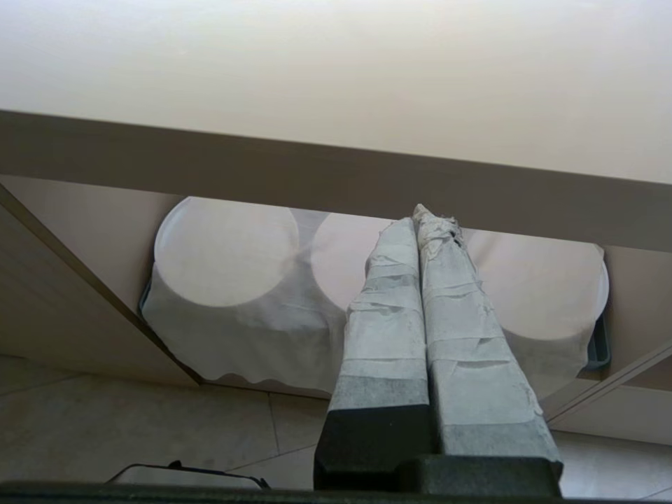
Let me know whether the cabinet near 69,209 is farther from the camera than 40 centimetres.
Yes.
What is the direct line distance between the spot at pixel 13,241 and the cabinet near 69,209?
7.0 centimetres.
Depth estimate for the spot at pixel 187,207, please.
82.3 centimetres.
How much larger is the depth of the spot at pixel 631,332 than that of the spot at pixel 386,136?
30.1 centimetres.
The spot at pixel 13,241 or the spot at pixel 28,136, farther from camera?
The spot at pixel 13,241.
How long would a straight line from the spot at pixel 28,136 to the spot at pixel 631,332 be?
77.0 centimetres.
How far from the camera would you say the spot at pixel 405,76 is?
36.9 centimetres.
